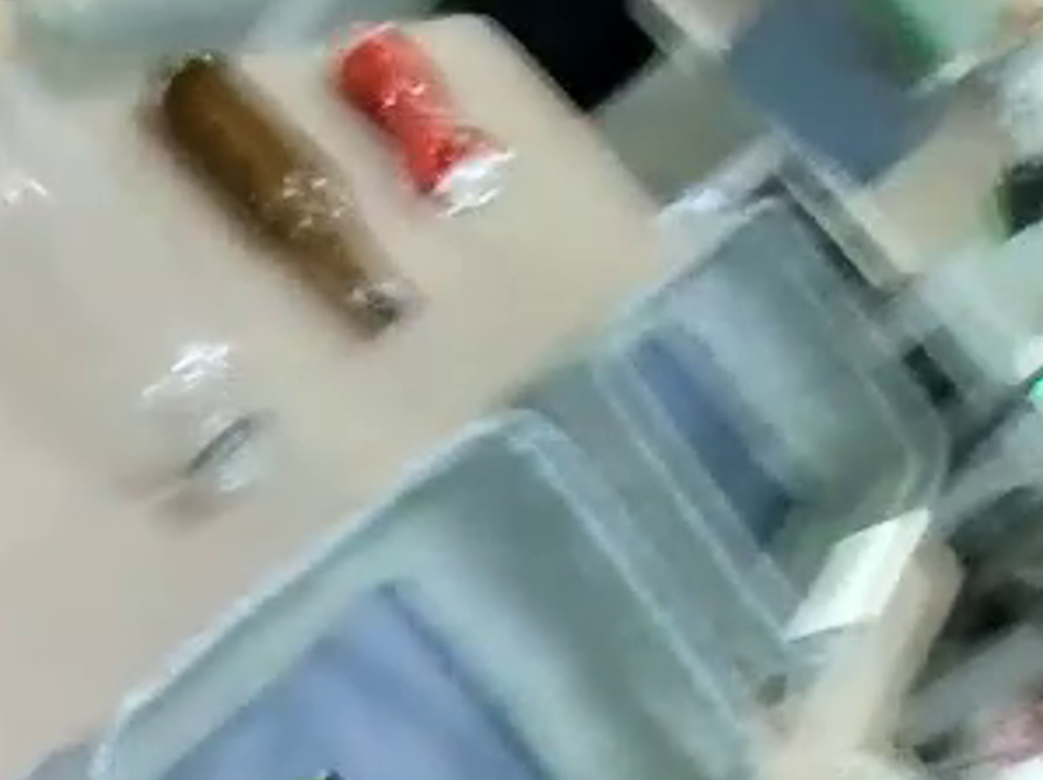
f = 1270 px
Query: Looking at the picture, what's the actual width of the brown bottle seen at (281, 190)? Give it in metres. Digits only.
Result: 0.058
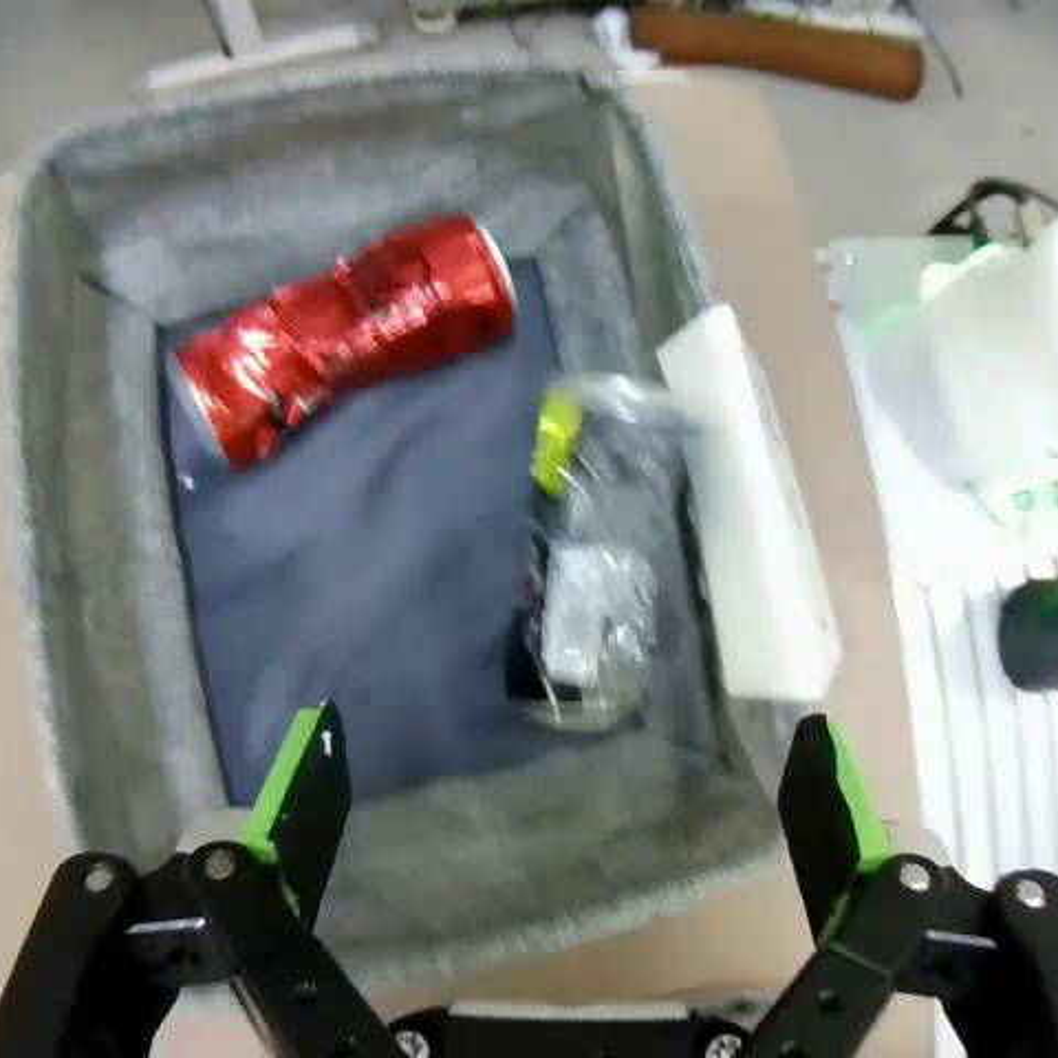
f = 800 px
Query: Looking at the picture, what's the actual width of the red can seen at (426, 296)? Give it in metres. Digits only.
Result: 0.049
